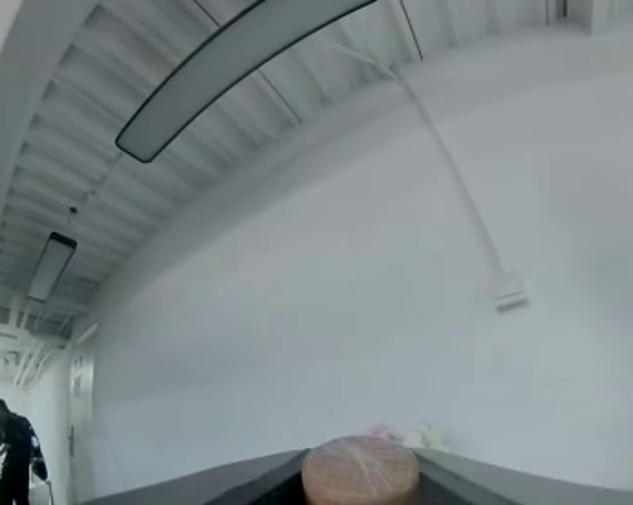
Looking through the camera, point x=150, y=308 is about 68 inches away.
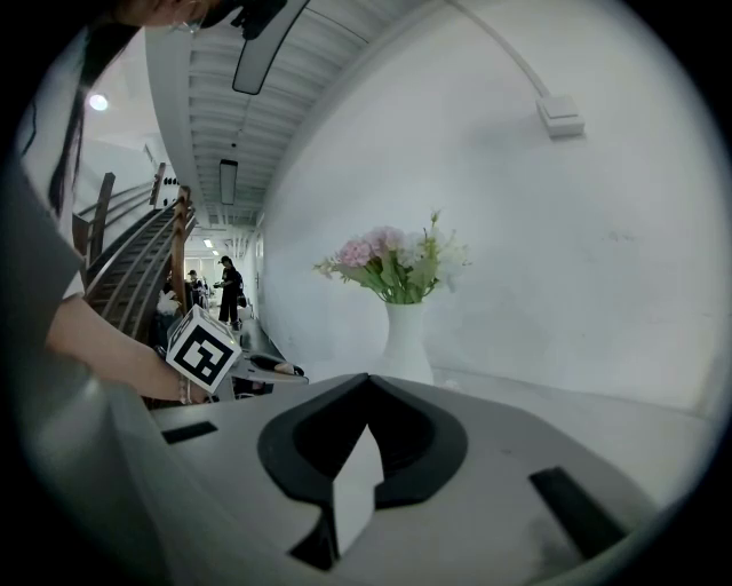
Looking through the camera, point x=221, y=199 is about 80 inches away.
